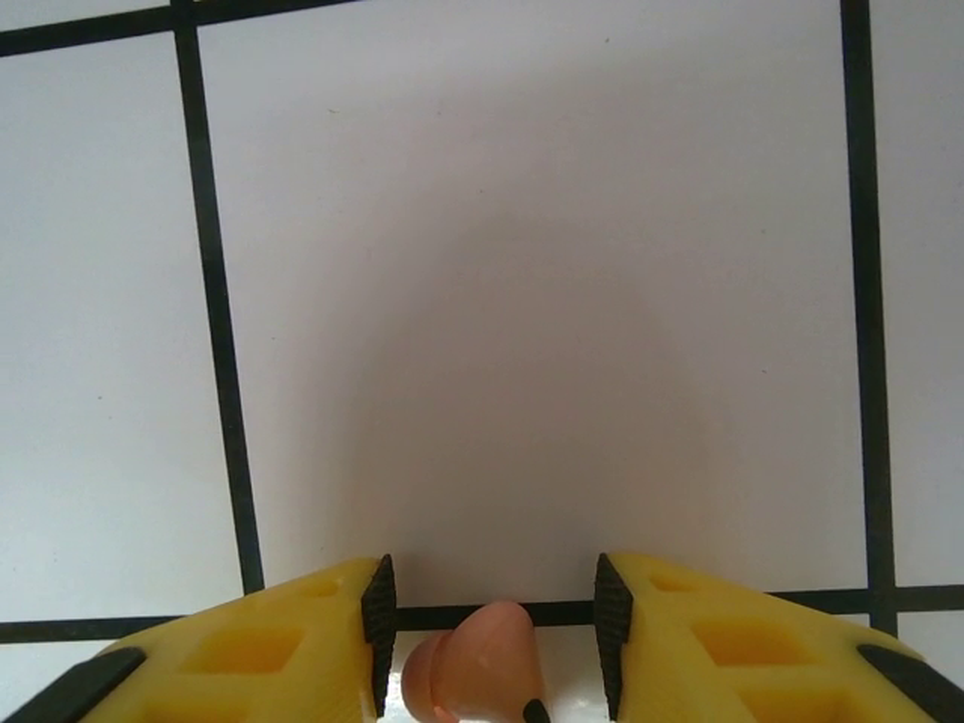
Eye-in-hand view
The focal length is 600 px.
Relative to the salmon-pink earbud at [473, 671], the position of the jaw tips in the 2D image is higher.
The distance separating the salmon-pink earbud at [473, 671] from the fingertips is 1.3 centimetres.
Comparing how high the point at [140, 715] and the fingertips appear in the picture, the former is lower.
